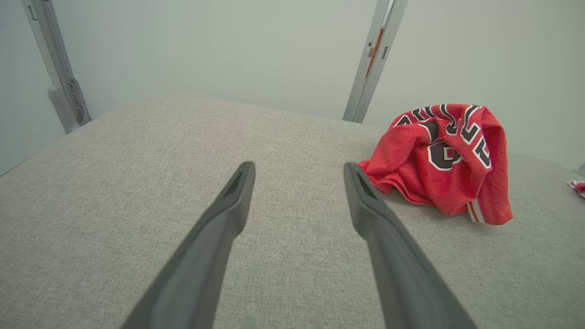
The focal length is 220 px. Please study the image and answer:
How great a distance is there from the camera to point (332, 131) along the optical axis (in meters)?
0.408

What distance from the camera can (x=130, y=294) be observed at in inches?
6.26

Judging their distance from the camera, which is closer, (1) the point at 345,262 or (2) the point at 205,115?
(1) the point at 345,262

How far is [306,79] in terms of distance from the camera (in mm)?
721

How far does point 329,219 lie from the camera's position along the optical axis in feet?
0.772

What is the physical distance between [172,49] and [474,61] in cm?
94.3

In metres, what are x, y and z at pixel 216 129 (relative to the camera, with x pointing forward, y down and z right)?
(0.349, -0.041, -0.120)

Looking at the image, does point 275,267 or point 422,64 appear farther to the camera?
point 422,64

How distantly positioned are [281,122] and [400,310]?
1.220 feet

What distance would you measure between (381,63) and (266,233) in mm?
665

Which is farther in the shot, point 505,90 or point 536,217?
point 505,90

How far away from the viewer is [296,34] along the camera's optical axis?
2.140 ft

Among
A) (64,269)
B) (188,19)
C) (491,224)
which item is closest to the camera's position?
(64,269)

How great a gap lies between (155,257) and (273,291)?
10.2 centimetres

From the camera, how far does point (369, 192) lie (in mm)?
86

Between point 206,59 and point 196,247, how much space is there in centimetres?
76.3

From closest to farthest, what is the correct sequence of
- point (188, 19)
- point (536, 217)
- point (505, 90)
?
point (536, 217)
point (188, 19)
point (505, 90)

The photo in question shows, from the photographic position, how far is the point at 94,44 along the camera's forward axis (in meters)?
0.694

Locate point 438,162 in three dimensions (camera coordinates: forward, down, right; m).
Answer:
(0.252, 0.008, 0.167)

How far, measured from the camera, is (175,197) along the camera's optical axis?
0.757 feet

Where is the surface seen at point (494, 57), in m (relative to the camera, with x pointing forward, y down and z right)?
(0.654, -0.300, 0.620)

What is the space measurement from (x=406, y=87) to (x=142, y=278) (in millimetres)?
803

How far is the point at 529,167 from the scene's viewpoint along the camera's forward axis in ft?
1.437
